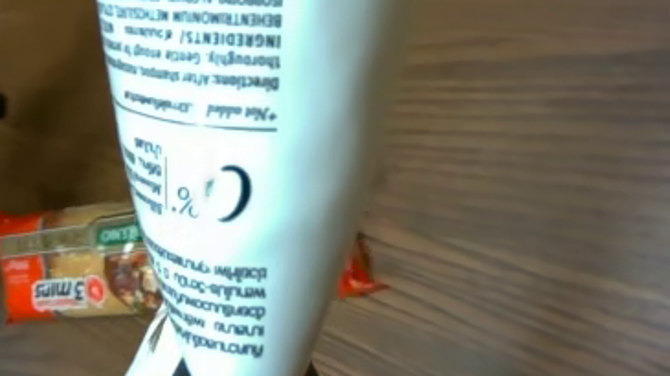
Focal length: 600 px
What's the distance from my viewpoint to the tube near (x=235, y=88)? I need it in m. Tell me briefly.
About 0.057 meters from the camera.
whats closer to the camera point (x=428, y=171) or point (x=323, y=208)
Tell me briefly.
That's point (x=323, y=208).
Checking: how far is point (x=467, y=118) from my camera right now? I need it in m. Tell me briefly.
The camera is 0.354 meters from point (x=467, y=118).
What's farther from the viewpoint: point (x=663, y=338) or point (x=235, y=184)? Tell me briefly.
I'd go with point (x=663, y=338).
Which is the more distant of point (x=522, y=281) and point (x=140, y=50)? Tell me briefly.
Point (x=522, y=281) sits farther back.
